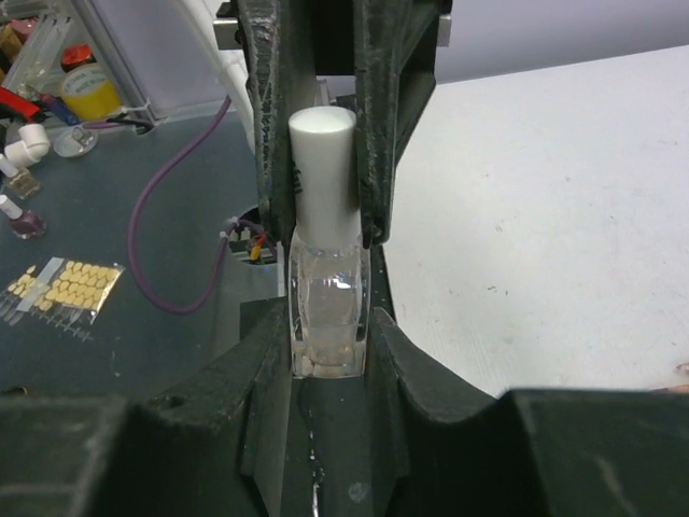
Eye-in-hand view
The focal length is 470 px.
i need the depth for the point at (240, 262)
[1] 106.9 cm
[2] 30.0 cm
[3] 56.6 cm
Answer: [3] 56.6 cm
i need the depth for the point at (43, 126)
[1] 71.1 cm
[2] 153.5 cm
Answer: [1] 71.1 cm
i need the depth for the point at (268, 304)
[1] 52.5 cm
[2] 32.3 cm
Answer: [1] 52.5 cm
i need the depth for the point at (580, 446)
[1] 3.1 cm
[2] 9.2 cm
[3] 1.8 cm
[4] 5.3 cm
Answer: [1] 3.1 cm
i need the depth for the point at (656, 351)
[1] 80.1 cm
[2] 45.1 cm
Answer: [2] 45.1 cm
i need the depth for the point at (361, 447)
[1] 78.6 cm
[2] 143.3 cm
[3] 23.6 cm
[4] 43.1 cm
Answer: [4] 43.1 cm
